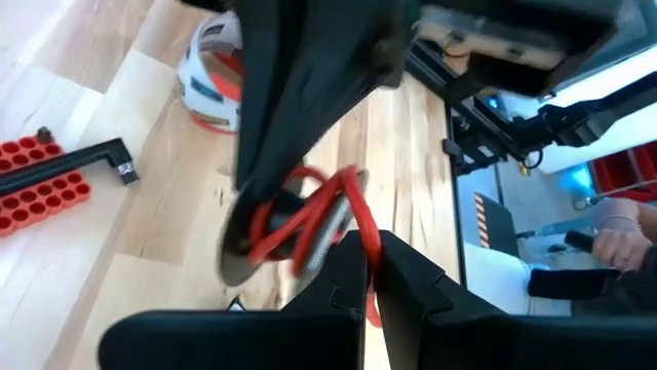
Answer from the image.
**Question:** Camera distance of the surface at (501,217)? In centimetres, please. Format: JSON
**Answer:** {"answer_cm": 230.9}

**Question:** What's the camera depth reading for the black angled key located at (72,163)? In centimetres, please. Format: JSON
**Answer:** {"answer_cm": 20.3}

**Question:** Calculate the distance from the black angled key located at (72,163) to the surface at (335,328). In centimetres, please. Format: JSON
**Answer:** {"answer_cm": 23.5}

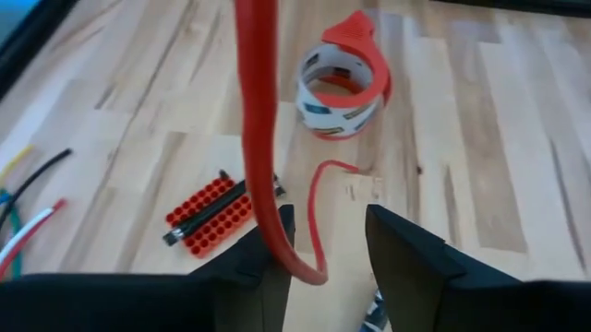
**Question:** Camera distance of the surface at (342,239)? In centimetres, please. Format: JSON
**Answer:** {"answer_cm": 26.2}

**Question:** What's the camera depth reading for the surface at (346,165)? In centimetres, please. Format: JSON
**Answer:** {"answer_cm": 29.7}

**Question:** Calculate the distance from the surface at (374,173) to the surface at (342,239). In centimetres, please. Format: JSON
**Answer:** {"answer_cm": 7.5}

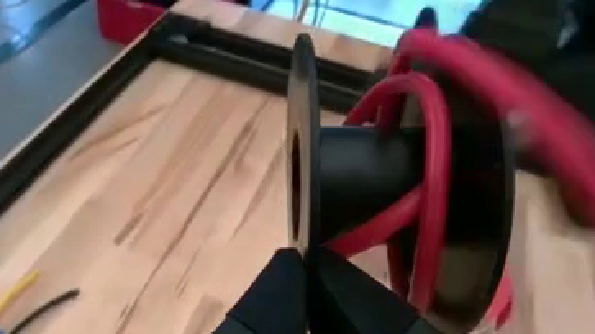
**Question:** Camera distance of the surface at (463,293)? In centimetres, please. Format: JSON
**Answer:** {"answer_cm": 11.9}

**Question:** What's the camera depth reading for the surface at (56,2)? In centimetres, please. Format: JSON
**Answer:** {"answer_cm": 229.9}

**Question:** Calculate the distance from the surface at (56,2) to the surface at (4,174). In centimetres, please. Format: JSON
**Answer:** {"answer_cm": 217.3}

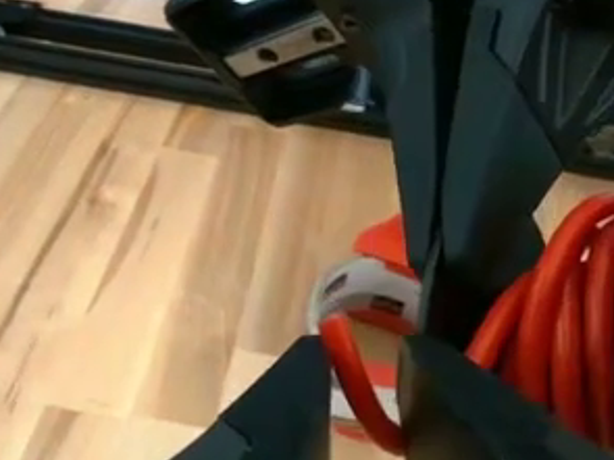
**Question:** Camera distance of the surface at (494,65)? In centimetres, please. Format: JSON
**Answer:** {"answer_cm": 12.5}

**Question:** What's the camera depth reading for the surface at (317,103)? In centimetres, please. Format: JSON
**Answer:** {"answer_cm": 22.3}

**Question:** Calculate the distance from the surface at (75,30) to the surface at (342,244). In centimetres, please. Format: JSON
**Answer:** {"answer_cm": 30.3}

